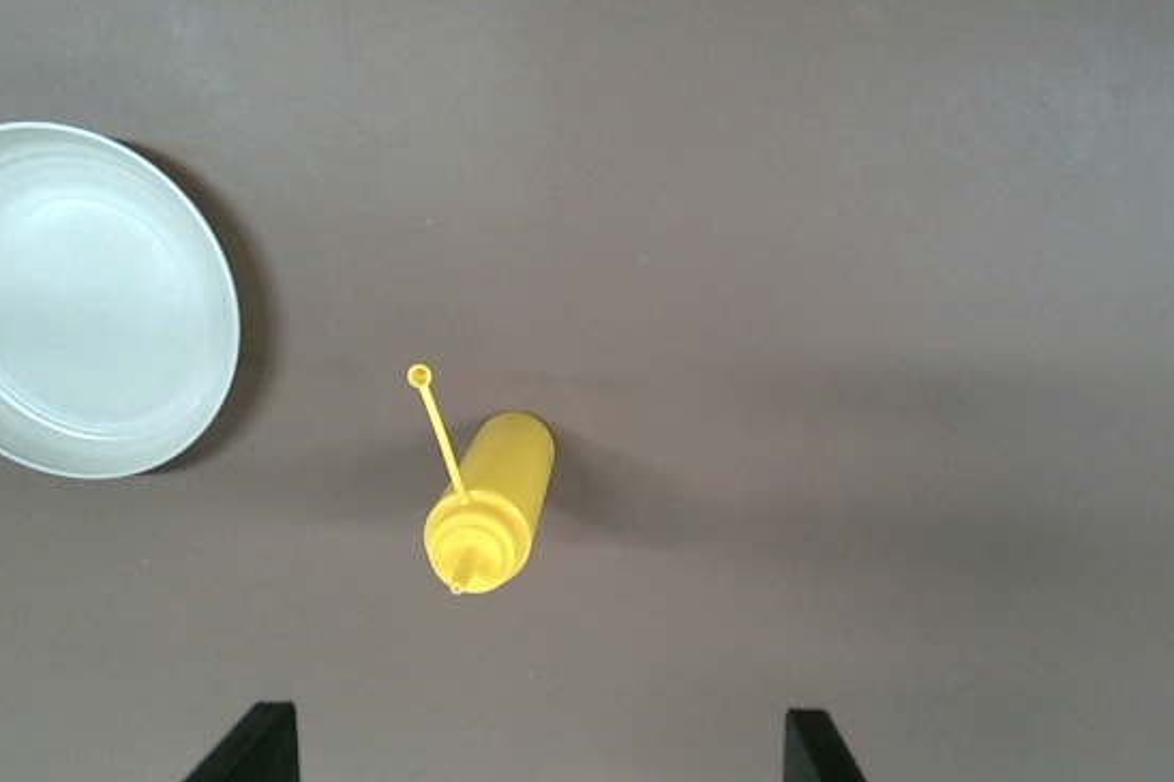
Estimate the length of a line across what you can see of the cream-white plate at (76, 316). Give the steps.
Physical span ≈ 19.8 cm
Opposite edges: (76, 129), (76, 476)
Span in pixels = 476 - 129 = 347 px
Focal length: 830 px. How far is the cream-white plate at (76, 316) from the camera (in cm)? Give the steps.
Distance = focal length · physical span / span in pixels = 830 · 19.8 / 347 = 47.4 cm
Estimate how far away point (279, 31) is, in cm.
44.1
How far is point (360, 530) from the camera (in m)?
0.518
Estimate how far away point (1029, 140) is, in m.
0.448
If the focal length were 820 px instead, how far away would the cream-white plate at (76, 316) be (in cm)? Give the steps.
Distance = focal length · physical span / span in pixels = 820 · 19.8 / 347 = 46.8 cm
